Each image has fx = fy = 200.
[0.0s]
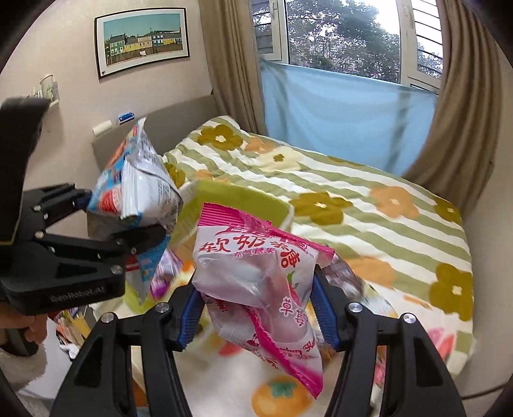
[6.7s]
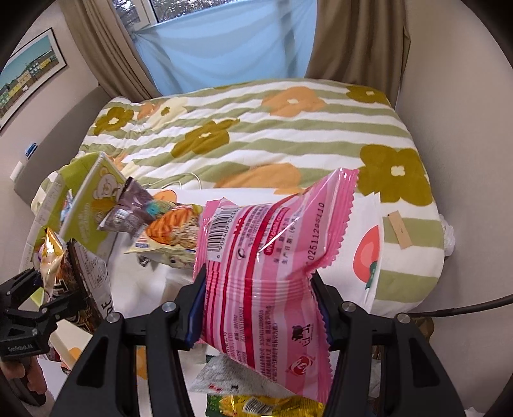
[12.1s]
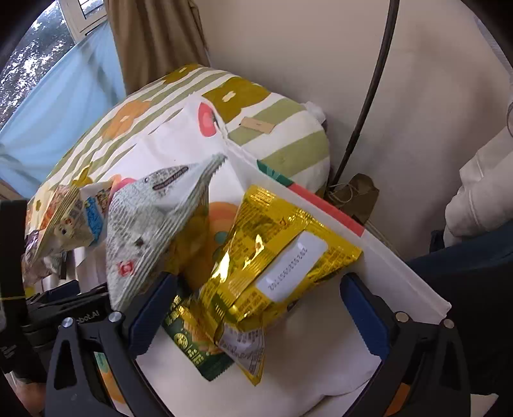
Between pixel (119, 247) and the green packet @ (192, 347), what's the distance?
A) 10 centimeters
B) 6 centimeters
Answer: A
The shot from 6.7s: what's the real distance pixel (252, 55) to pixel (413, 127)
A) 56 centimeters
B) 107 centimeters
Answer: B
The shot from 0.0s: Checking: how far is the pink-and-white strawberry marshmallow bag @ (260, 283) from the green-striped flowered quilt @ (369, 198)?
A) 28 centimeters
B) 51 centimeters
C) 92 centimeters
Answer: C
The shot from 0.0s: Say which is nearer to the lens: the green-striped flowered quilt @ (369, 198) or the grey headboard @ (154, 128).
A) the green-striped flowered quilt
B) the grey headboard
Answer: A
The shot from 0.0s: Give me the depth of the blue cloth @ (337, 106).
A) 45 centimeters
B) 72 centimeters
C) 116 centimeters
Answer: C
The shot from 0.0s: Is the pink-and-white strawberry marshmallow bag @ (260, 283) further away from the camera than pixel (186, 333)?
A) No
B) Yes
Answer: B
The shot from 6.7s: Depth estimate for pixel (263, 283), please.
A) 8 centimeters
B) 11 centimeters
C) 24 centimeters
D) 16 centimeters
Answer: A
